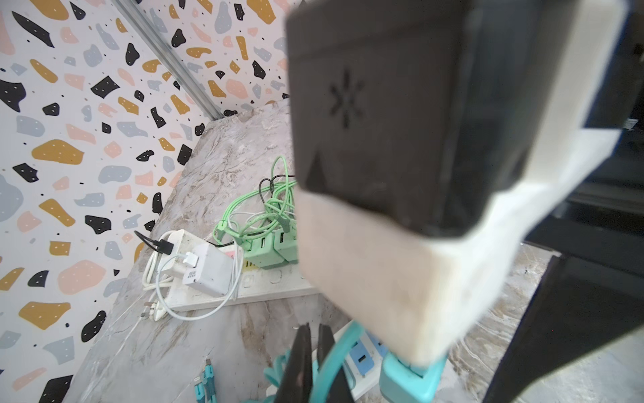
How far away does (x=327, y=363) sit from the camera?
0.07 meters

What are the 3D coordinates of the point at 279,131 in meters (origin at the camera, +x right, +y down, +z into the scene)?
(-0.088, -0.166, 0.512)

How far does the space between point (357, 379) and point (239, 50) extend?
0.67 meters

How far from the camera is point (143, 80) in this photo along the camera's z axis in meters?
0.53

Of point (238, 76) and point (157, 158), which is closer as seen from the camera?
point (157, 158)

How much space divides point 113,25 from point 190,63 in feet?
0.50

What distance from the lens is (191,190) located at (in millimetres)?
514

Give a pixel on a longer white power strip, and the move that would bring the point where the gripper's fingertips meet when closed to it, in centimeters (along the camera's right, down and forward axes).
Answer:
(279, 282), offset (-4.9, 3.6, 18.8)

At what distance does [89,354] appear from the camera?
37.4cm

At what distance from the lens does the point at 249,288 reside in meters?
0.29

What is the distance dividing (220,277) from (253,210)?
0.472 feet

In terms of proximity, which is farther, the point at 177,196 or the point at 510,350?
the point at 177,196

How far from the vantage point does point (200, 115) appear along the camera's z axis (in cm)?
66.7

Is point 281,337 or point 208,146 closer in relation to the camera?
point 281,337

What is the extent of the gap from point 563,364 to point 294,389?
92mm

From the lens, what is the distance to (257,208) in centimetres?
40.7

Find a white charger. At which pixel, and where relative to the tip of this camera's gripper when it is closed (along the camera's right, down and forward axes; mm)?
(208, 269), offset (-135, 19, 184)

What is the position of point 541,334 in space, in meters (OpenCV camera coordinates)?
(0.079, 0.041, 0.079)

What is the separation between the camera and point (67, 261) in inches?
15.30
